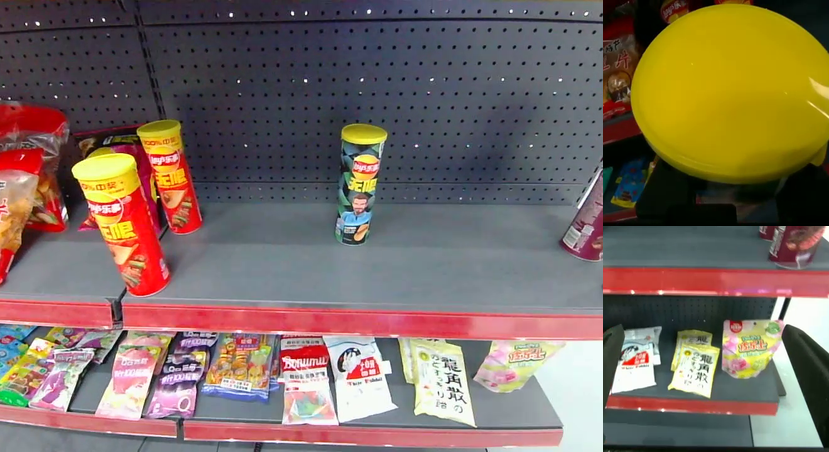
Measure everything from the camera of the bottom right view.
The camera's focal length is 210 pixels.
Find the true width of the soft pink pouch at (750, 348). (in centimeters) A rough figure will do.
The physical width of the soft pink pouch at (750, 348) comes out to 16 centimeters.
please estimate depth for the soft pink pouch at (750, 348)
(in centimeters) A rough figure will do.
Measured from the camera, the soft pink pouch at (750, 348) is 60 centimeters away.
